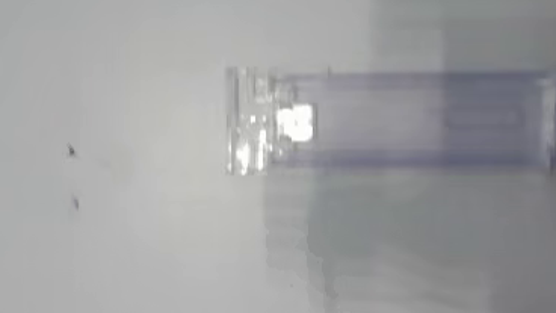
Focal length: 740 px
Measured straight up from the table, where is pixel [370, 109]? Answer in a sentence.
It's 0 millimeters up.
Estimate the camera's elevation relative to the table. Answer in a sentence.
It's 278 millimeters up.
